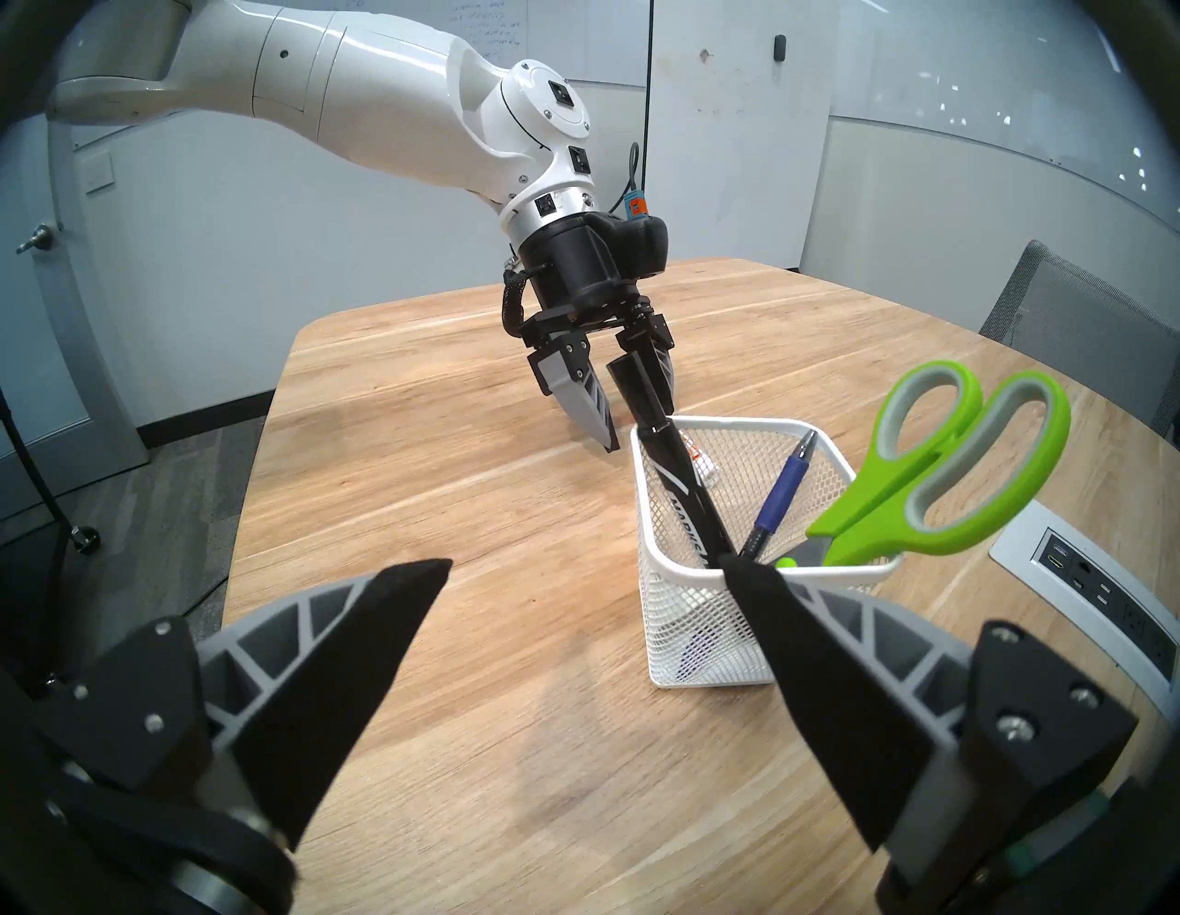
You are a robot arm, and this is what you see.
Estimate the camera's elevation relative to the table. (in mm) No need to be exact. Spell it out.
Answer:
Two hundred twenty-six millimetres.
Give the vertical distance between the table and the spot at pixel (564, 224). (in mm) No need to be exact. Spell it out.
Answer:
One hundred seventy-three millimetres.
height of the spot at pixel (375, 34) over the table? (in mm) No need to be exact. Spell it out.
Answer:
Two hundred ninety-nine millimetres.
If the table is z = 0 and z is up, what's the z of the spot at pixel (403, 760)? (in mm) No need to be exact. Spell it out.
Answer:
Zero millimetres.
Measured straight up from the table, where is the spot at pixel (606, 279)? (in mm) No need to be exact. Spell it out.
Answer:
One hundred thirty-eight millimetres.
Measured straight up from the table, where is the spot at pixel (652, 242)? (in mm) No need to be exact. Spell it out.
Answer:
One hundred sixty-six millimetres.
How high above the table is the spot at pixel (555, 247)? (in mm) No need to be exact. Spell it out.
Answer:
One hundred fifty-eight millimetres.
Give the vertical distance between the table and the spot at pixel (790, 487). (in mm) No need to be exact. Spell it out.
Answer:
Ninety-four millimetres.
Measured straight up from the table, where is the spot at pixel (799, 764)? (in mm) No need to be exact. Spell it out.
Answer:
Zero millimetres.
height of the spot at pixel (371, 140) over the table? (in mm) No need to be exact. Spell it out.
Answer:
Two hundred thirty-two millimetres.
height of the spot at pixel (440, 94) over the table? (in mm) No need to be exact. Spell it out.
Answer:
Two hundred fifty-seven millimetres.
